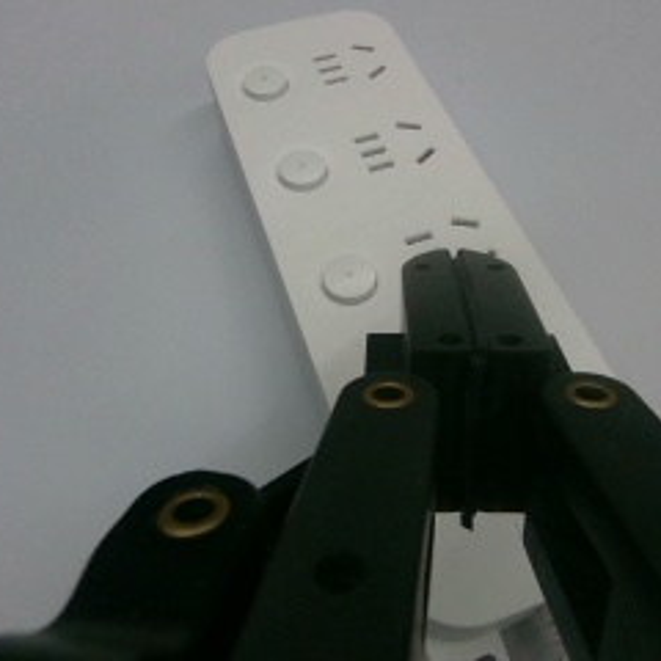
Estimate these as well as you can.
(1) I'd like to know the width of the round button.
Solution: 0.015m
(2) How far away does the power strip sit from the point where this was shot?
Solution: 0.182m
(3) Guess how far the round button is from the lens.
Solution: 0.159m
